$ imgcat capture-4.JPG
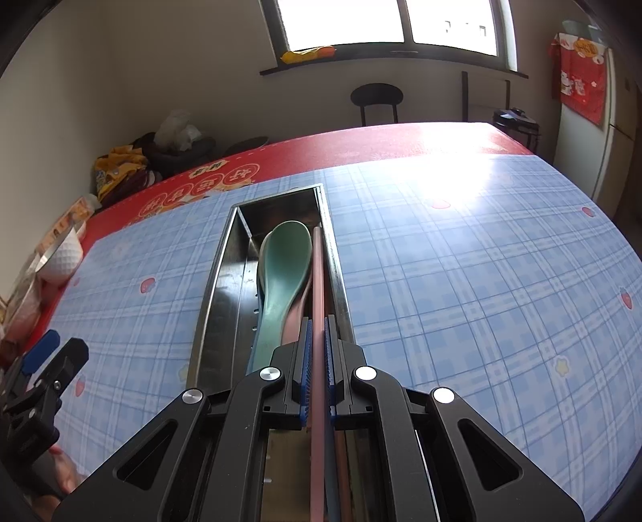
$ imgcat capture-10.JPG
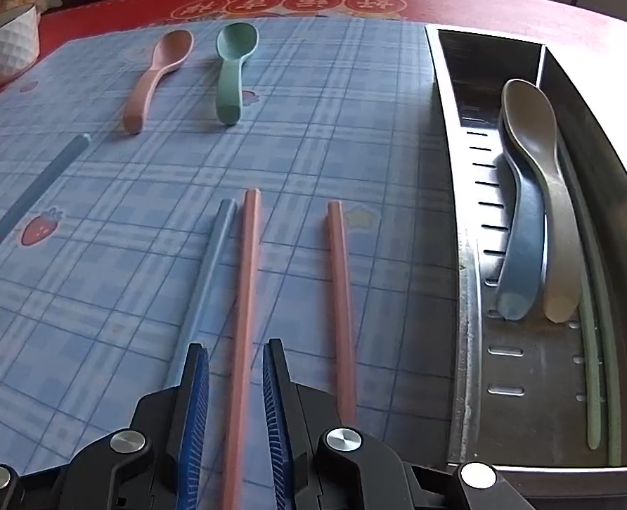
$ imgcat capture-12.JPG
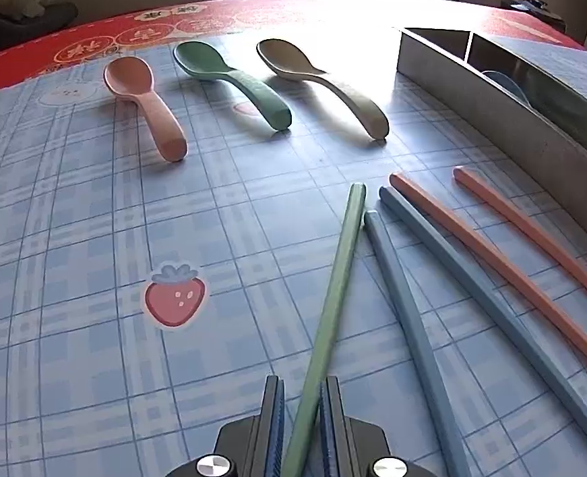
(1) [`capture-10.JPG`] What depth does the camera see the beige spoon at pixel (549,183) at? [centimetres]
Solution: Around 17.8 centimetres.
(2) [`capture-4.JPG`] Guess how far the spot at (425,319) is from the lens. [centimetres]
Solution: Estimated at 16.0 centimetres.
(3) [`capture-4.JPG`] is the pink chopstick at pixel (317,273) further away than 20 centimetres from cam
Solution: No
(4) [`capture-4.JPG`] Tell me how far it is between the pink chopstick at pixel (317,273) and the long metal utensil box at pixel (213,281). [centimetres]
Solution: Somewhere around 7.8 centimetres.
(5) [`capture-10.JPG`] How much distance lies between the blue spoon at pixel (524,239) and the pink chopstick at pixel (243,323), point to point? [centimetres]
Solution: 11.8 centimetres or so.
